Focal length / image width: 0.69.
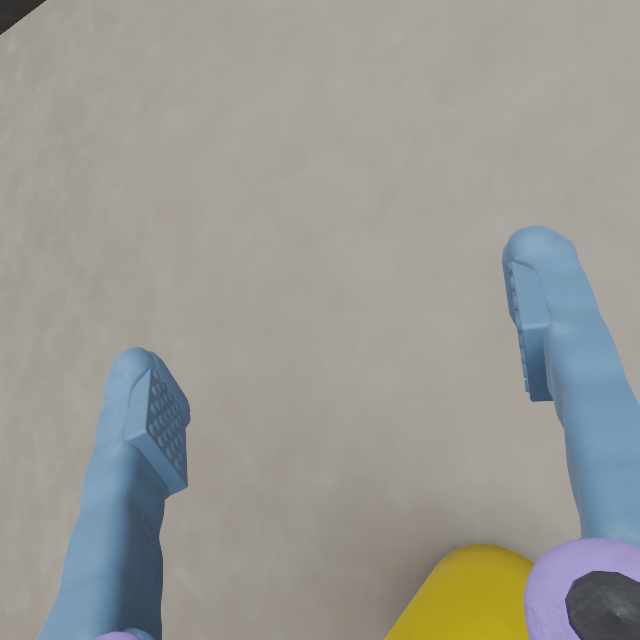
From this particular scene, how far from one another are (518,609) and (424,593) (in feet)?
0.15

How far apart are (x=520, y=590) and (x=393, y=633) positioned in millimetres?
74

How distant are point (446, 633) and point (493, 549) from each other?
101 mm

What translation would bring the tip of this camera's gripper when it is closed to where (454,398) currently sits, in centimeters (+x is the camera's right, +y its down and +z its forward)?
(9.0, 5.2, 17.8)

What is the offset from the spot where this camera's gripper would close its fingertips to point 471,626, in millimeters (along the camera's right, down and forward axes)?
(63, 131, 62)

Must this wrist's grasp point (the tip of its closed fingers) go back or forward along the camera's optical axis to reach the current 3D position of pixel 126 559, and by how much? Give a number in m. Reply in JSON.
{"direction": "back", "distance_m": 0.055}

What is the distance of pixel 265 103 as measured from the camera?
42.9 cm

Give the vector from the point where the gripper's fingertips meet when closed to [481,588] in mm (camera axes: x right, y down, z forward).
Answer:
(79, 133, 93)

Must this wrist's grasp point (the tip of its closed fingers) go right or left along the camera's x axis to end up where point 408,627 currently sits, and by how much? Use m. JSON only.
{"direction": "right", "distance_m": 0.038}

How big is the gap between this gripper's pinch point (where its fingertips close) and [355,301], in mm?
225

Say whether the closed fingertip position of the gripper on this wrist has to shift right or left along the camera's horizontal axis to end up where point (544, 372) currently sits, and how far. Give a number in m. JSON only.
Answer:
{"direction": "right", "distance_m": 0.045}

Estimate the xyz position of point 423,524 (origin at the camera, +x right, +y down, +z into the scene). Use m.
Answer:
(0.072, 0.142, 0.313)

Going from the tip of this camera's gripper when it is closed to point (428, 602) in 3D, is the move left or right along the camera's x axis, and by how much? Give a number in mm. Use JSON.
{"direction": "right", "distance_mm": 50}

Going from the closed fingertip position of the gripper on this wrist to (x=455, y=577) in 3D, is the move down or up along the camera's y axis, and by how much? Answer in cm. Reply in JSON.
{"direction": "down", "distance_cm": 13.7}

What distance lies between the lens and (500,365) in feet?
0.99

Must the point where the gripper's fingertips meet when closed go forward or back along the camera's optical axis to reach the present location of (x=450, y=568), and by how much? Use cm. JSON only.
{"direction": "forward", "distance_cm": 12.7}

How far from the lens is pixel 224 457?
0.40m

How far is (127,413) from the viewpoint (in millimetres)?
113

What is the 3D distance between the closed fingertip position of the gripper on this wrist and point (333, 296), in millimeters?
234

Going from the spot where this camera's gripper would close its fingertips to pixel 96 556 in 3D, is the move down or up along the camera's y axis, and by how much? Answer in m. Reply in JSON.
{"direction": "down", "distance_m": 0.039}
